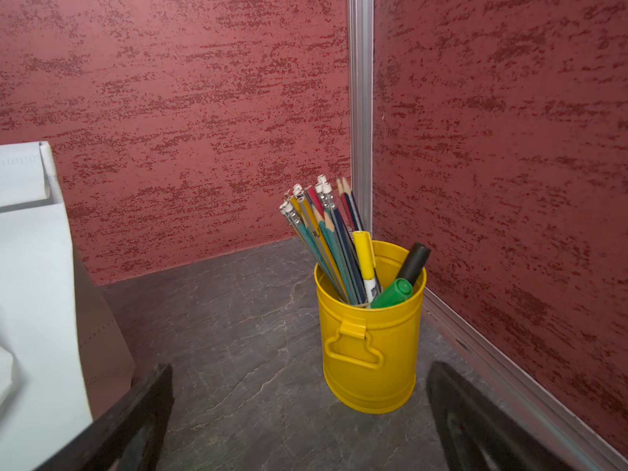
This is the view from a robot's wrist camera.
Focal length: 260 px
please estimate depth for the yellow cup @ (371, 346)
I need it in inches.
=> Depth: 8.1in.
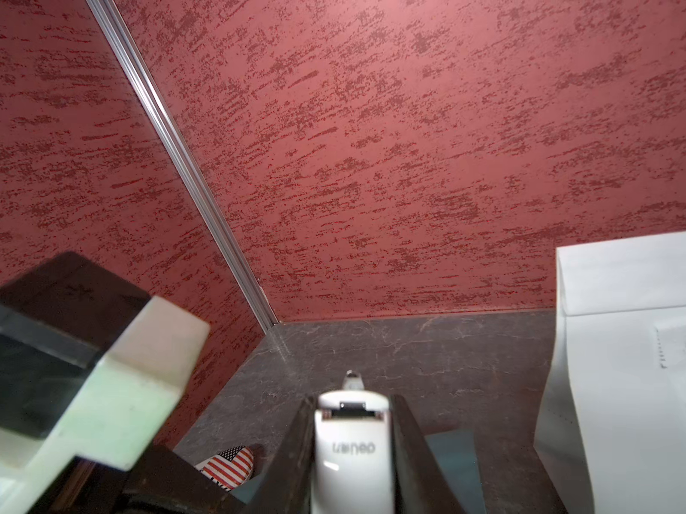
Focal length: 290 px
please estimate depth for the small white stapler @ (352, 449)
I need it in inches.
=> Depth: 2.8in.
